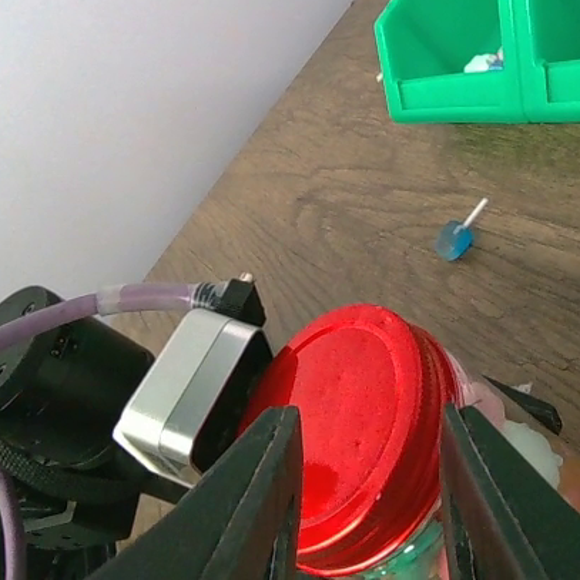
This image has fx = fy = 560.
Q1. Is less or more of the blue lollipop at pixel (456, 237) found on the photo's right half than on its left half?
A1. More

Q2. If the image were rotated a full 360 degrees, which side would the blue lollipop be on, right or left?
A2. Right

